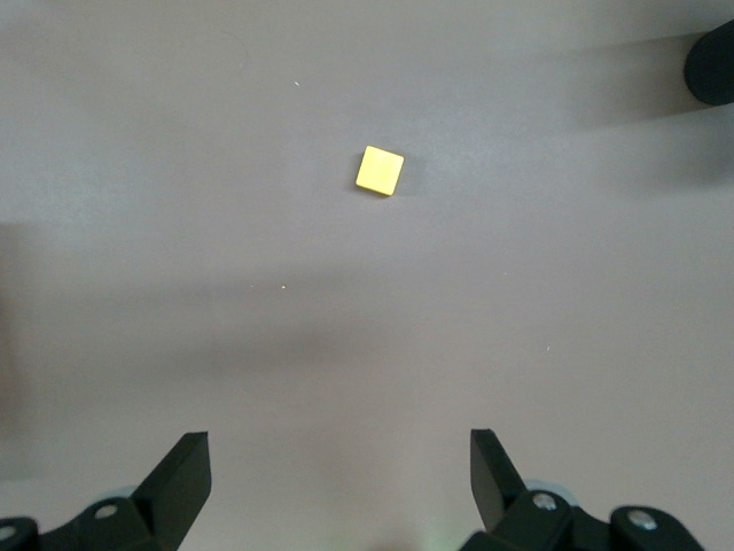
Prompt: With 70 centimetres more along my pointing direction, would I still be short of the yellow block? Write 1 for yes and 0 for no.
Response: 0

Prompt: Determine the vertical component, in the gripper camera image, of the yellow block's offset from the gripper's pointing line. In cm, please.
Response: 15.2 centimetres up

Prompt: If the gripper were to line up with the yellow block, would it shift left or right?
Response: right

